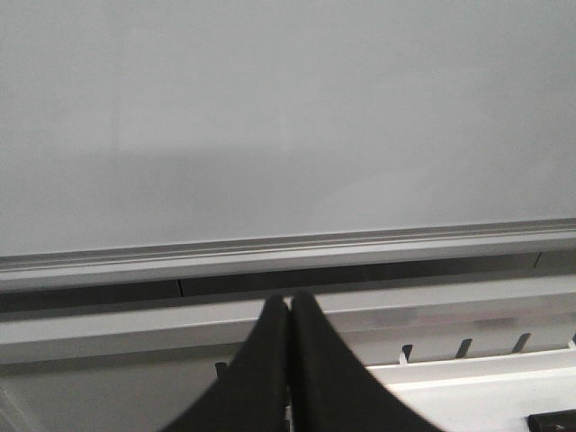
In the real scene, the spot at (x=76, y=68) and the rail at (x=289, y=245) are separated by 135mm, point to point.
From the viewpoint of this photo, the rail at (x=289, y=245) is 247mm away.
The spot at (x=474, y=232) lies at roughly 267mm from the camera.
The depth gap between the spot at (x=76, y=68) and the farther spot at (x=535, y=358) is 105mm.
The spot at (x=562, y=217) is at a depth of 292mm.
